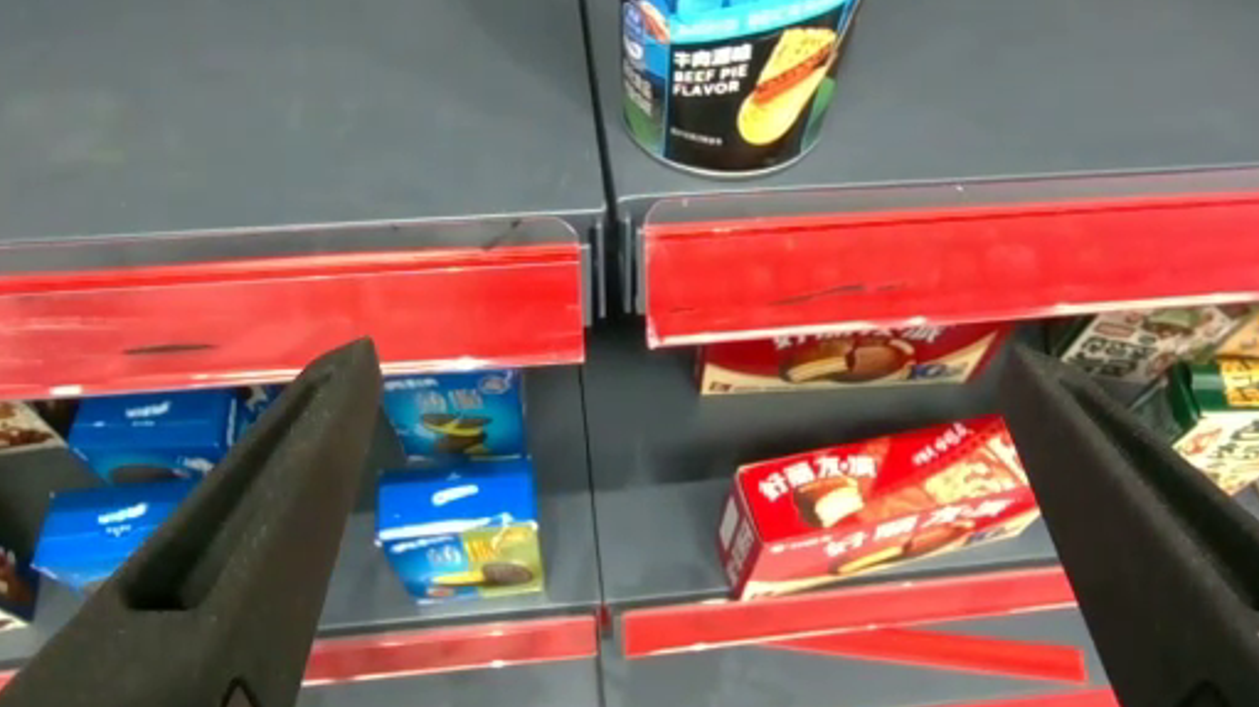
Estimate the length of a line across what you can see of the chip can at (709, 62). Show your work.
Actual size: about 6.1 cm
Edges: (622, 62), (836, 62)
Size in the image = 836 - 622 = 214 px
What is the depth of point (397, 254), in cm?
23.7
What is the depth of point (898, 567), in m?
0.60
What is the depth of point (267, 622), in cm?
8.7
